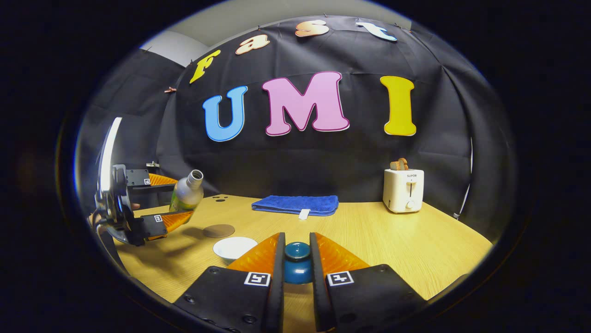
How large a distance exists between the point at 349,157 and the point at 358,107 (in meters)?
0.24

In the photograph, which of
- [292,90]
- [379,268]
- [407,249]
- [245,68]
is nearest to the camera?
[379,268]

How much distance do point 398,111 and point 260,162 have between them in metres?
0.69

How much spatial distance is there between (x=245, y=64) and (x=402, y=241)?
1158 mm

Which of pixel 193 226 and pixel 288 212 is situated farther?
pixel 288 212

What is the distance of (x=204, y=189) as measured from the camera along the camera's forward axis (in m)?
0.89

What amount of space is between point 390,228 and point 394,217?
8.5 cm

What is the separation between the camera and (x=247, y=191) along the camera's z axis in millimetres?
802

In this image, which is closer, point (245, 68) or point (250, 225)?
point (250, 225)

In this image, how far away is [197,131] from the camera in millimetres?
832

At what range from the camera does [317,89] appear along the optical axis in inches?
22.05

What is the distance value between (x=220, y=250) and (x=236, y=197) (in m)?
0.66

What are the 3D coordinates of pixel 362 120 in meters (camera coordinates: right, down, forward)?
(0.265, -0.229, 0.528)

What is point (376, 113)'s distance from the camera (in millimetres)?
497

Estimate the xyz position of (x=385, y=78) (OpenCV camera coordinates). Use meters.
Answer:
(0.372, -0.438, 0.427)

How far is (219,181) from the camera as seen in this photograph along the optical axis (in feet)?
2.80

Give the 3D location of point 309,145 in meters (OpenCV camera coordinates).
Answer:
(0.053, -0.122, 0.638)

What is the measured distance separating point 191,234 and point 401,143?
826 millimetres

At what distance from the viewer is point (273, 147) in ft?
2.27

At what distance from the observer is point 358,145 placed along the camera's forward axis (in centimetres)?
56.6

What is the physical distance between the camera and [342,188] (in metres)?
0.64

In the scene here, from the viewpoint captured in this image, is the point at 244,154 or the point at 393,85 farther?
the point at 244,154

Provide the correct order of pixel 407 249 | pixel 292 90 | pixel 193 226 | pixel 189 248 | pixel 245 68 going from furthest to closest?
pixel 245 68 → pixel 292 90 → pixel 193 226 → pixel 189 248 → pixel 407 249
